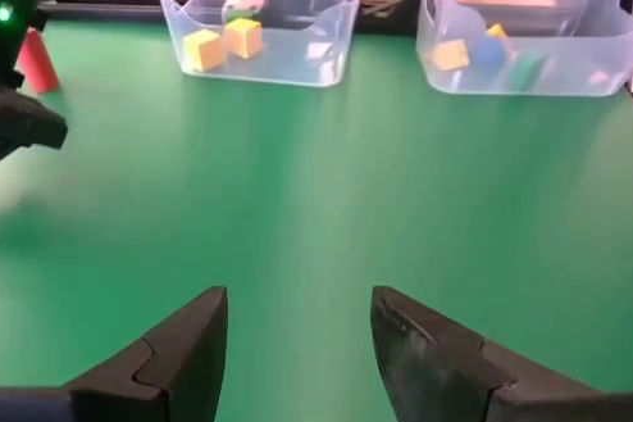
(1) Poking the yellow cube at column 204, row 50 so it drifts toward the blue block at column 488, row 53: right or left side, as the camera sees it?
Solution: left
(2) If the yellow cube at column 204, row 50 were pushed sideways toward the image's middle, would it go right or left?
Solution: right
